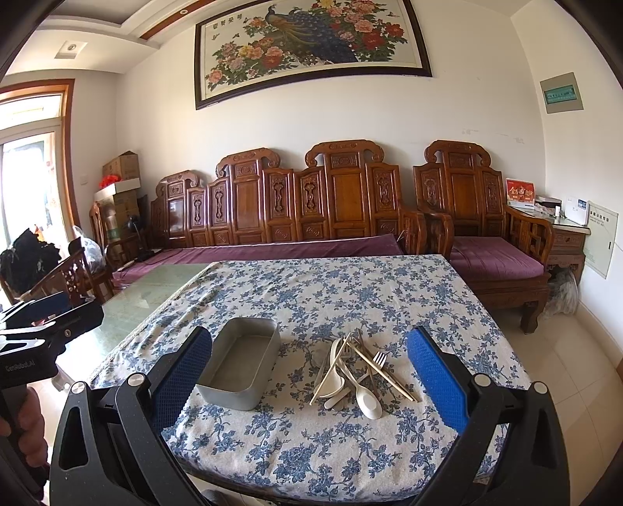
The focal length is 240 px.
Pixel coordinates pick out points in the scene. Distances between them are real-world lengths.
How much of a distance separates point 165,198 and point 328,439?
7.142 feet

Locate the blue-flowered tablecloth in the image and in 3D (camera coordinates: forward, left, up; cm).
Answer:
(330, 296), at (67.4, -5.9, -9.5)

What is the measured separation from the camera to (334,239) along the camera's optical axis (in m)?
1.560

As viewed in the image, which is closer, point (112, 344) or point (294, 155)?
point (112, 344)

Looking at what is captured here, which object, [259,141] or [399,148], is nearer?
[399,148]

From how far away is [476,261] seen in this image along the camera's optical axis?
36.70 inches

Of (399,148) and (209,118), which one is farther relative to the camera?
(209,118)

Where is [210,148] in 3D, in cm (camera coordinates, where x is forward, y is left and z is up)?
(163.1, 78.6, 91.0)

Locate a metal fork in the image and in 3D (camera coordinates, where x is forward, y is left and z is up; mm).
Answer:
(378,360), at (409, -128, -182)

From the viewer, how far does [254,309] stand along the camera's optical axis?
65.2 cm

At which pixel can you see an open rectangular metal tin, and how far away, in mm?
(241,368), 439 mm

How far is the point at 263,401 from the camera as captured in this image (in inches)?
14.27

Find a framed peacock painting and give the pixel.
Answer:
[311,43]

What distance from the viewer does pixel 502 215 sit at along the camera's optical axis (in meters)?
1.241

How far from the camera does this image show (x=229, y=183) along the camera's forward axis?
5.438ft

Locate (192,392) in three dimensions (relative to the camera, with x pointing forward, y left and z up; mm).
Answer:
(375, 226, -250)

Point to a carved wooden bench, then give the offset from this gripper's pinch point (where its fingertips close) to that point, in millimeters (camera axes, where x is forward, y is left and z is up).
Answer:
(311,210), offset (1436, -10, 381)

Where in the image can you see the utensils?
[368,403]

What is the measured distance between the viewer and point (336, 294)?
0.687 metres

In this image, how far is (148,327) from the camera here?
1.904 feet

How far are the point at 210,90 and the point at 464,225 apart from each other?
2.154 metres

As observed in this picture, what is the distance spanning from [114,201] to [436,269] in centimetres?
232.1

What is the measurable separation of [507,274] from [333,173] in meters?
1.197
